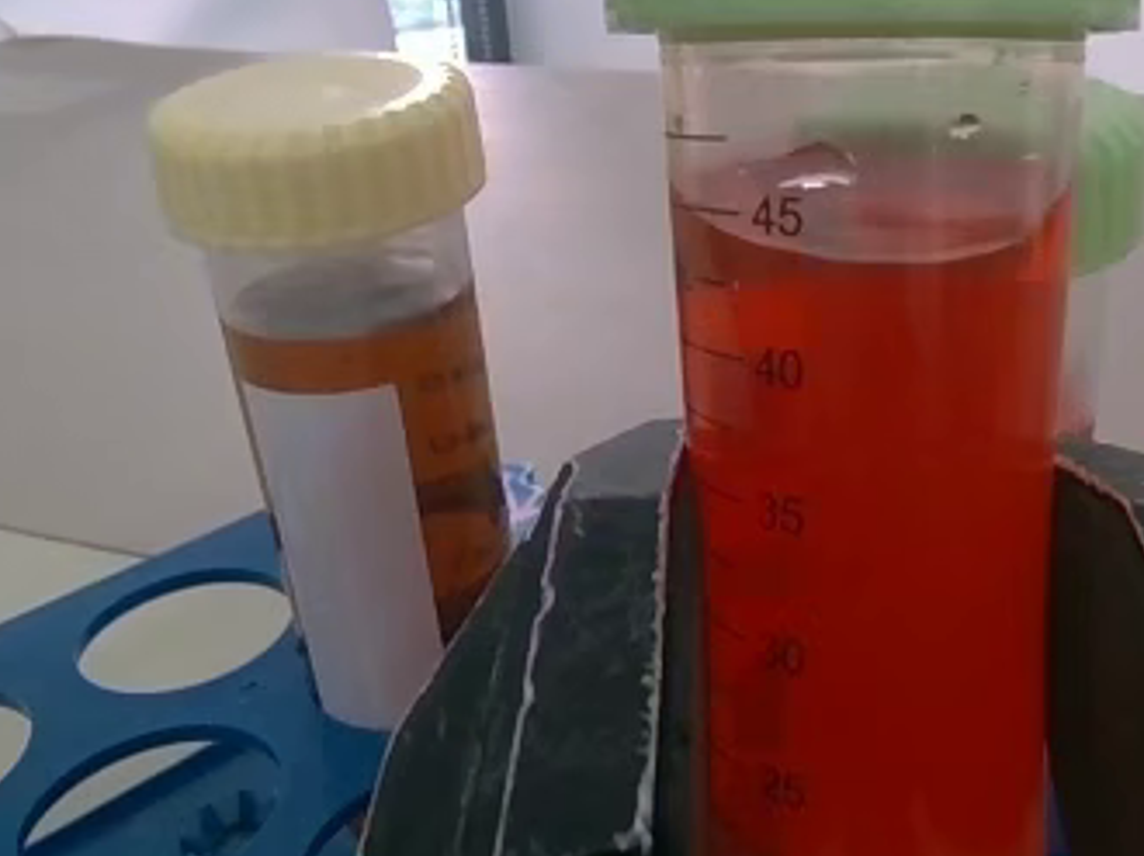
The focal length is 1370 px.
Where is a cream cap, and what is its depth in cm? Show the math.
Location: (299, 154)
Edge pixels: (158, 177), (476, 124)
Size in pixels = sqrt((476 - 158)**2 + (177 - 124)**2) = 322 px
Physical size ~ 3.4 cm
Depth = focal length * physical size / size in pixels = 1370 * 3.4 / 322 = 14.5 cm
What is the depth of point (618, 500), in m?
0.080
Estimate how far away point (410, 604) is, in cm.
16.0
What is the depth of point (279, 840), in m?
0.143
